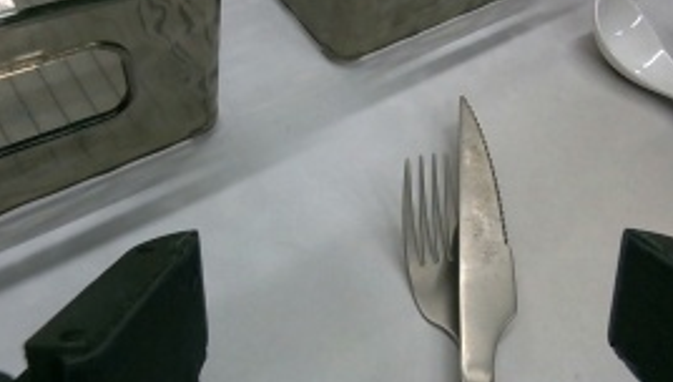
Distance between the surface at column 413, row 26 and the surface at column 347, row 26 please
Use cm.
4 cm.

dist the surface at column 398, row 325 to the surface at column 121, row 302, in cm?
13 cm.

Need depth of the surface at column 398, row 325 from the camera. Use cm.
19 cm.

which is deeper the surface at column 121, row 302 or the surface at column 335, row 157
The surface at column 335, row 157.

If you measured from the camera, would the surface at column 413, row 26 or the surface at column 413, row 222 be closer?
The surface at column 413, row 222.

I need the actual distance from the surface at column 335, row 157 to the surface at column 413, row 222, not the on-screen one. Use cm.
4 cm.

